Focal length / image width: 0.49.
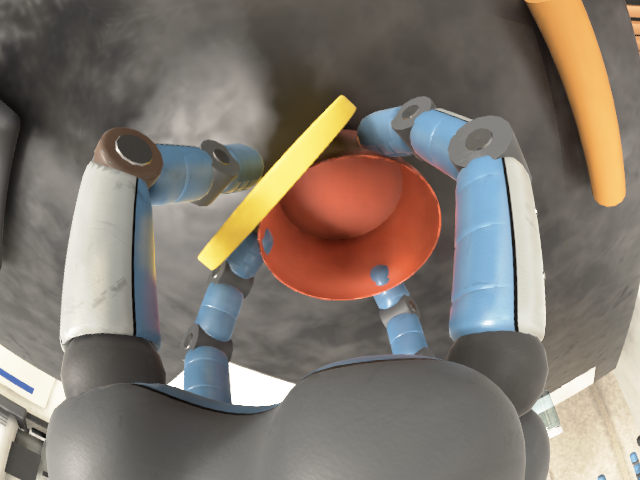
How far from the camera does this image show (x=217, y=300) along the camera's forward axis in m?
0.16

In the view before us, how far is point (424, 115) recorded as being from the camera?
4.10 inches

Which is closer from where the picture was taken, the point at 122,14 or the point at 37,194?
the point at 122,14

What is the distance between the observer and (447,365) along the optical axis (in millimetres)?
37

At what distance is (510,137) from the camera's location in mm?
71

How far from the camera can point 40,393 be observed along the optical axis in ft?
3.62

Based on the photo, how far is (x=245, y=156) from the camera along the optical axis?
0.425 feet

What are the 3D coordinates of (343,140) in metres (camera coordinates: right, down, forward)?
(0.012, -0.050, 0.154)

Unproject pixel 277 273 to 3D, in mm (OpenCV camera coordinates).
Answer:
(-24, 19, 179)

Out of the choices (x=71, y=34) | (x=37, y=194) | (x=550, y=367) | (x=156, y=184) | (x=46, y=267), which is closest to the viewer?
(x=156, y=184)

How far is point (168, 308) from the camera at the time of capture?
0.29 m

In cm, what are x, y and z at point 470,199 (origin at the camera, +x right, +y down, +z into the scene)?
(3.7, -1.0, 7.2)

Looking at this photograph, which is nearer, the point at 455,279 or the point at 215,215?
the point at 455,279

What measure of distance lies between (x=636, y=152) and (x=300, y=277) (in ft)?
1.14

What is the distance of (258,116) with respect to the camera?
0.18 m

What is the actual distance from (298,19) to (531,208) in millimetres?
150

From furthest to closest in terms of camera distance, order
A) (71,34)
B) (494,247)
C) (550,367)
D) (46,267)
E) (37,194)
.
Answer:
(550,367)
(46,267)
(37,194)
(71,34)
(494,247)

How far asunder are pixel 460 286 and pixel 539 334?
2.1 cm

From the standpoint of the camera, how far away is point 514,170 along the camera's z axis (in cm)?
6.9

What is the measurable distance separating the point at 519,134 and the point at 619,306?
0.49 metres

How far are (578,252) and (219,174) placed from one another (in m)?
0.37

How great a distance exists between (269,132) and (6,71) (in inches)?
8.57
